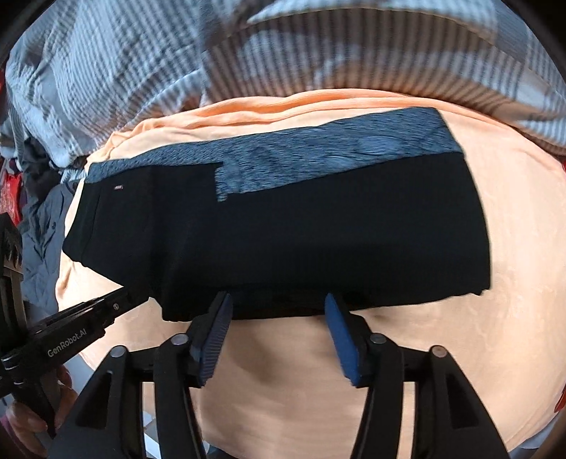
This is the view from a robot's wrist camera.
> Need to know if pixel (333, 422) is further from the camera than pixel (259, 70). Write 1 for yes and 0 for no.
0
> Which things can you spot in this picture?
A folded black and blue-grey garment, a peach cloth, blue striped fabric, some dark cloth, a black gripper and part of another robotic arm.
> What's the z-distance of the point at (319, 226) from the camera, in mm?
It's roughly 167 millimetres from the lens.
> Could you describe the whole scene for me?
A dark garment with a blue-grey band along one edge lies folded on a peach-coloured cloth. Blue striped fabric is bunched up behind it, and darker cloth sits at the left edge. Black gripper fingers reach in from the bottom, and part of another black robotic arm shows at the lower left.
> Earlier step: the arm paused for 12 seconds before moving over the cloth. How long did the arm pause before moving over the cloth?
12 seconds
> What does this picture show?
It shows a black gripper in front of a dark folded garment laid out on a peach-coloured cloth, with blue striped fabric behind.
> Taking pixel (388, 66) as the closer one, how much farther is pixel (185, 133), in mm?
Looks like 109 millimetres.
